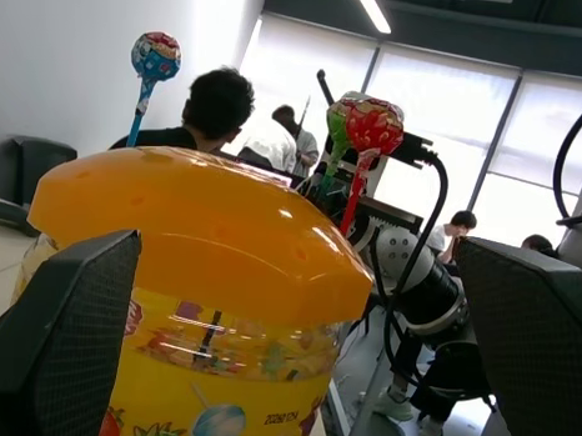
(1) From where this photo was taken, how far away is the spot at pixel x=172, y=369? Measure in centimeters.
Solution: Looks like 14.8 centimeters.
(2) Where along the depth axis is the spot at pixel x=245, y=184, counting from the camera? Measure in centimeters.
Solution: Roughly 17.9 centimeters from the viewpoint.
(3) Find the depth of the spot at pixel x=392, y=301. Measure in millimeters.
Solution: Approximately 424 millimeters.
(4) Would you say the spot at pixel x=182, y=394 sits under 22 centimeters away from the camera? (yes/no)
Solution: Yes.
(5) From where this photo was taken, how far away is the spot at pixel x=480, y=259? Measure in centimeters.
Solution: Roughly 9.5 centimeters.
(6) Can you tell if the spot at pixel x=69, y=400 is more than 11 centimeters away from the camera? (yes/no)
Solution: No.
